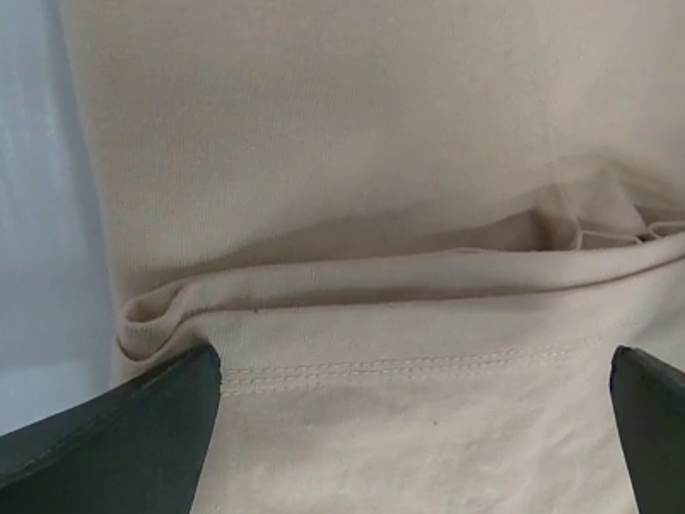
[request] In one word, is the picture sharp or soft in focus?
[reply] Soft
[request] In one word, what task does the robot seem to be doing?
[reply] Folding
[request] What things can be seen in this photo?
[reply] A beige cloth with stitching, two dark gripper fingers and a pale bluish surface are in view.
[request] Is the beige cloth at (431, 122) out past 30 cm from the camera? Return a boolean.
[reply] false
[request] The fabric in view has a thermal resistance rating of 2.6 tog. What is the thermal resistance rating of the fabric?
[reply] The fabric is rated at 2.6 tog.
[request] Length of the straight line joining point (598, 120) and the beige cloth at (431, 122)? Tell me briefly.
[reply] Just about 5.1 cm.
